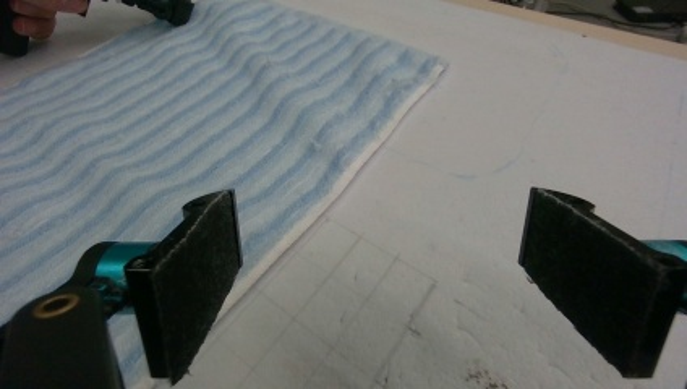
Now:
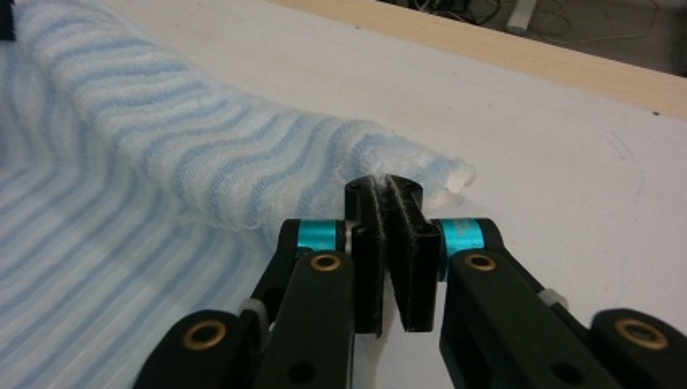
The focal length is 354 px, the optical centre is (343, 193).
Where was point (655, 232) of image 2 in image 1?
[568, 89]
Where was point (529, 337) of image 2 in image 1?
on the gripper
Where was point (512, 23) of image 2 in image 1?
hidden
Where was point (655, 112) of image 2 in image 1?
[583, 35]
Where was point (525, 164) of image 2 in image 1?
[487, 56]
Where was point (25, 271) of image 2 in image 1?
[140, 93]
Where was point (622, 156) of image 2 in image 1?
[555, 54]
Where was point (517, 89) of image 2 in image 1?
[488, 20]
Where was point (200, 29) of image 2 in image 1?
out of view
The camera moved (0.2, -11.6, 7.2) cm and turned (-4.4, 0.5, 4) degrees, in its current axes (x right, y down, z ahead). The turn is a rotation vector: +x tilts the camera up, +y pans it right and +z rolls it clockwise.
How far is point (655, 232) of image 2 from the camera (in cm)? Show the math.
Same point in image 1: (568, 89)
Lens distortion: small
Without the rotation = (568, 89) rotated by (4.4, -0.5, -4) degrees = (561, 44)
Disparity in y = 44 − 232 = -188 px
Pixels from centre = 44 − 193 = -149 px
Depth = (focal length × move down − pixels from centre × move ahead) ÷ disparity = (354 × (-11.6) − (-149) × 7.2) ÷ (-188) = (-4106.4 − (-1072.8)) ÷ (-188) = -3033.6 ÷ (-188) = 16.1 cm
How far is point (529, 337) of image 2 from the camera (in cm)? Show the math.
Same point in image 1: it moves with the camera, so can't triangulate
Depth ≈ 5.1 cm
